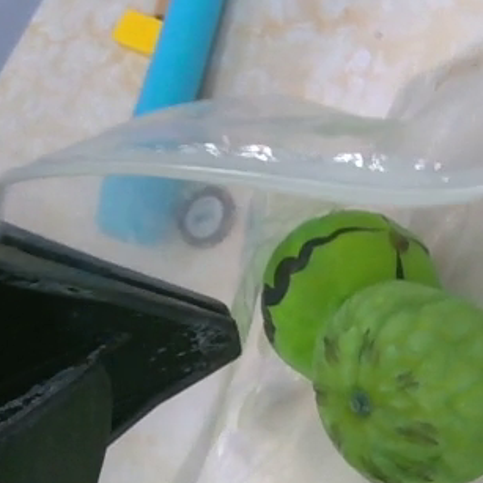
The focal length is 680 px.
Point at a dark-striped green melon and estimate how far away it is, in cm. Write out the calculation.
Pixel: (332, 269)
Opposite edges: (264, 329), (404, 230)
Span in pixels = √((404 − 264)² + (329 − 230)²) = 171 px
True span ≈ 7.3 cm
Depth = focal length × true span ÷ span in pixels = 680 × 7.3 ÷ 171 = 29.0 cm
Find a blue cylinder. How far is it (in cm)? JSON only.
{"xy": [175, 44], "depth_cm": 42.1}
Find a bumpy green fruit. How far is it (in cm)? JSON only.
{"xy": [422, 389], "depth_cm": 22.3}
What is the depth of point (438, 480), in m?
0.23
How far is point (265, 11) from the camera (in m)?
0.44
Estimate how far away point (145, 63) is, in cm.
47.2
